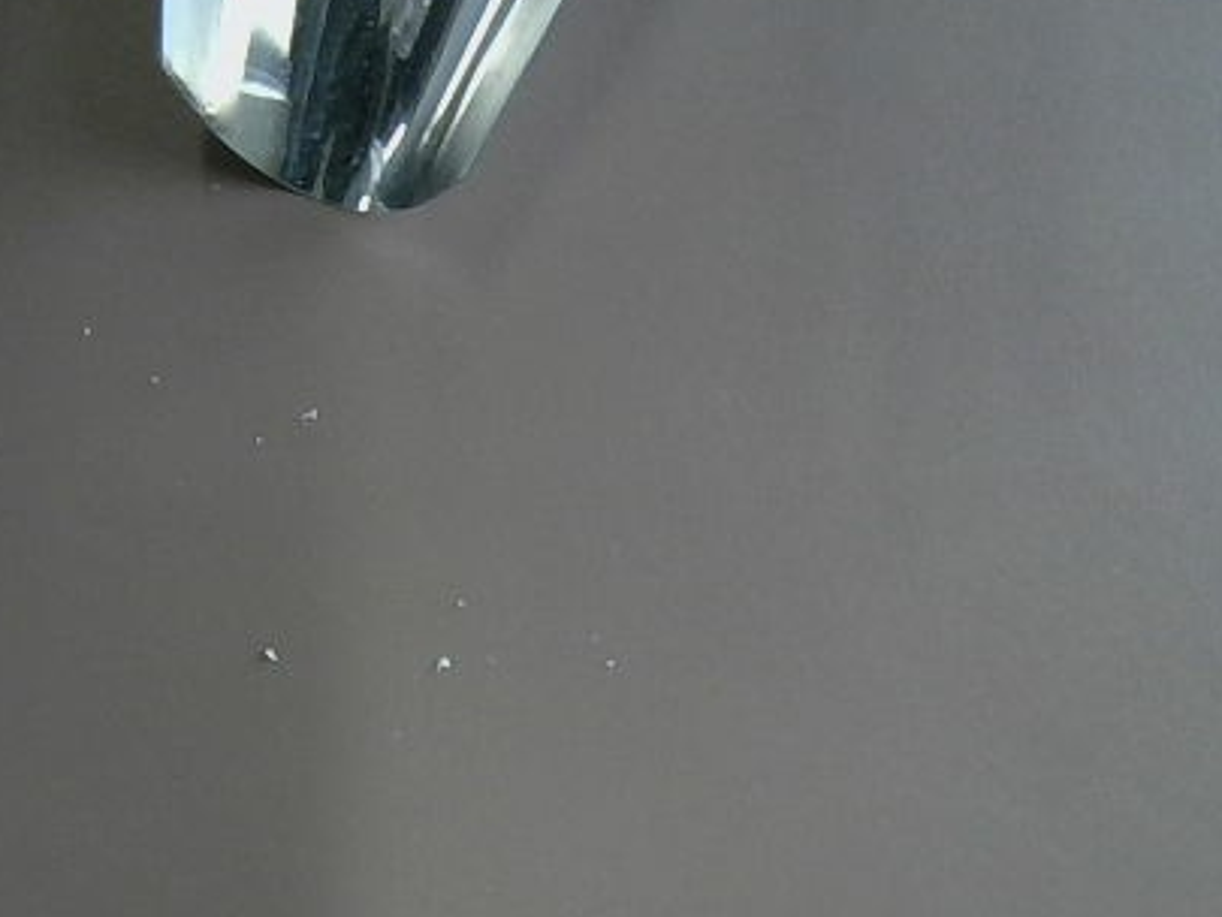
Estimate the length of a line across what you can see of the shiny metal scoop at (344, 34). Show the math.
Actual size ≈ 7.6 cm
Edges: (164, 34), (541, 34)
Size in the image = 541 − 164 = 377 px
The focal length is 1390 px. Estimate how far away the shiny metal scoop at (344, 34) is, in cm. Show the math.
Distance from the camera = focal length × actual size / size in the image = 1390 × 7.6 / 377 = 28.0 cm
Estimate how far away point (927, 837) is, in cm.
31.8
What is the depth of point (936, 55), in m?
0.302
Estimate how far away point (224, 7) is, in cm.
28.3
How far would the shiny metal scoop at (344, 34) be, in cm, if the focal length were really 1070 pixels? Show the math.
Distance from the camera = focal length × actual size / size in the image = 1070 × 7.6 / 377 = 21.6 cm
